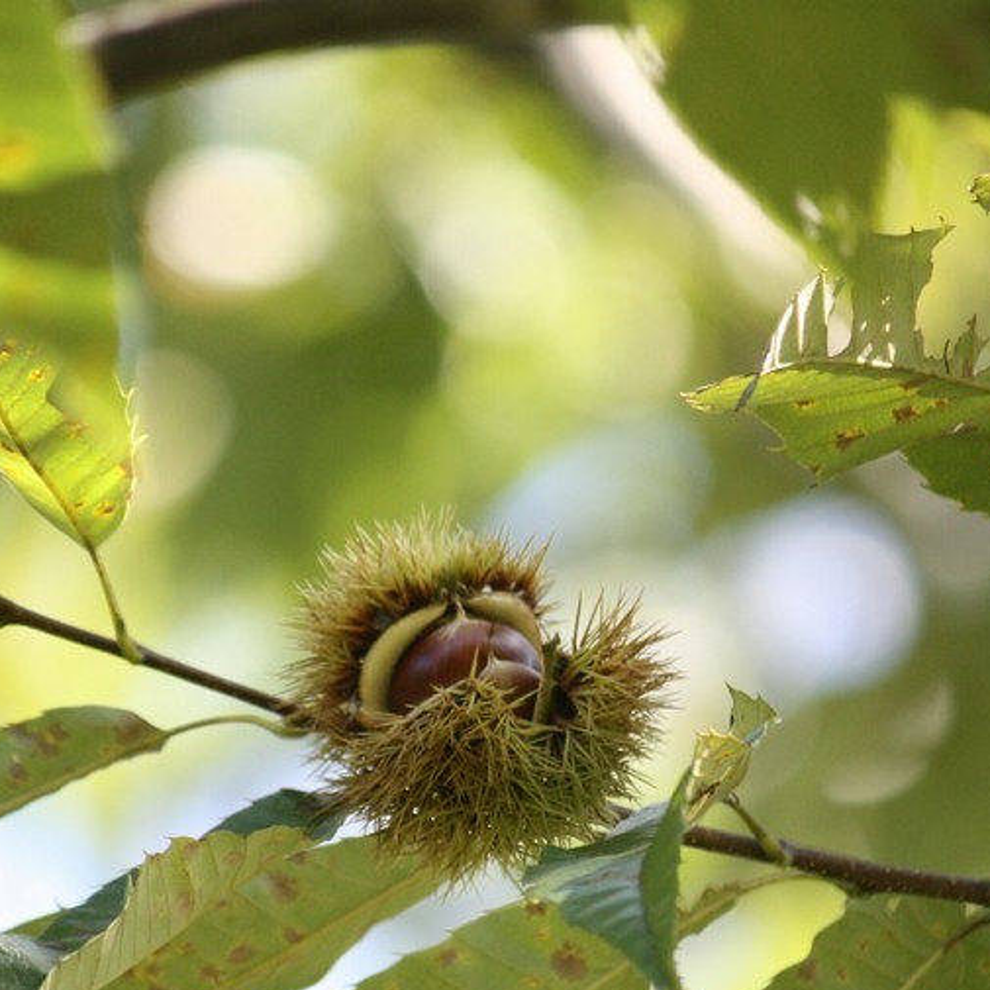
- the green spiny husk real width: 2.6 inches
